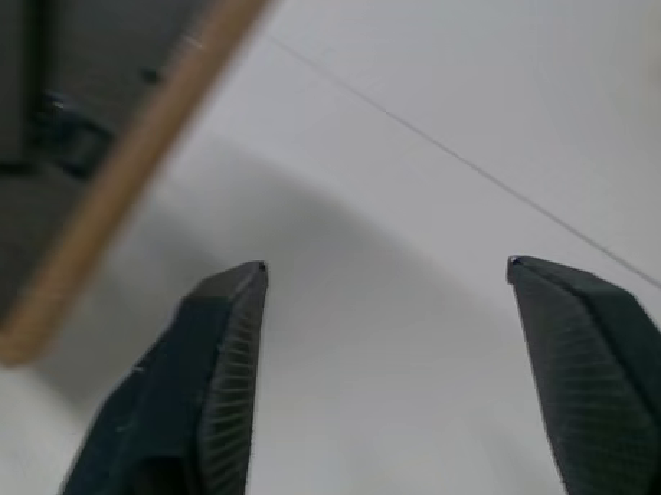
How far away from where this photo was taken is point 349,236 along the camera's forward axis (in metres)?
0.28

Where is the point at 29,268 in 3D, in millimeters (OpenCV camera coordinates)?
(-99, 7, 186)

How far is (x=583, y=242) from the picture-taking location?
10.62 inches

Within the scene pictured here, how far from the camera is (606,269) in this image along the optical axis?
0.841ft

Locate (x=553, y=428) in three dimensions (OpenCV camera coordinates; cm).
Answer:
(3.4, 2.7, 8.6)

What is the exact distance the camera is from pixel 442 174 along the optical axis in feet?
1.03

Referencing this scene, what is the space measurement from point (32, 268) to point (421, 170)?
20.5 centimetres

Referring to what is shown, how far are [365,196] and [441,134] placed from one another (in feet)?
0.23

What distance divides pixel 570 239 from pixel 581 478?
215 millimetres

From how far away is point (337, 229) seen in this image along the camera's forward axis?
287mm

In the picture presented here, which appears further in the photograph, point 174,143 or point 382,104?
point 382,104

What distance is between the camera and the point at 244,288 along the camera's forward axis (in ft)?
0.28

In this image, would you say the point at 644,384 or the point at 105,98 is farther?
the point at 105,98

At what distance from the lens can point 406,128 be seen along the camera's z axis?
0.35m

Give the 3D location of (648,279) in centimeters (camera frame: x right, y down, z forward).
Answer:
(14.2, 1.4, 25.1)

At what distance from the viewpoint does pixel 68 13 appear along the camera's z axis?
7.11 inches

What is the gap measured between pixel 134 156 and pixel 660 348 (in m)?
0.15

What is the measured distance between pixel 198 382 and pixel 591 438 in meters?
0.05

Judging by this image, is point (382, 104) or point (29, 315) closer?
point (29, 315)

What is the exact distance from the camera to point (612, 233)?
0.27m

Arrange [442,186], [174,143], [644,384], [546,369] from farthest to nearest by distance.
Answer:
[442,186] → [174,143] → [546,369] → [644,384]

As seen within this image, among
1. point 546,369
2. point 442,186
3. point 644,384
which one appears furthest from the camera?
point 442,186

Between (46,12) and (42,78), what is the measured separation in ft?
0.07
